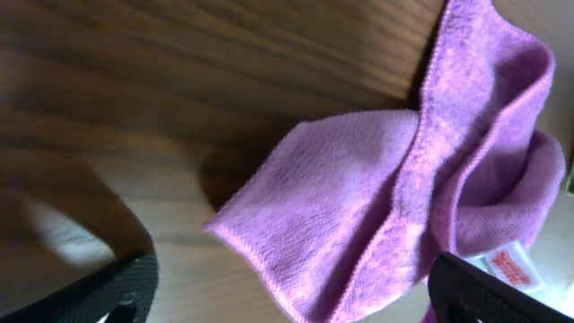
Operator: The cloth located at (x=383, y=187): still ahead of the fingertips after they advance 2.8 cm in the direction they face?
Robot: Yes
Operator: To aim at the cloth, where should the TCP go, across and up or down in centimeters?
Robot: Right 4.4 cm, then up 0.2 cm
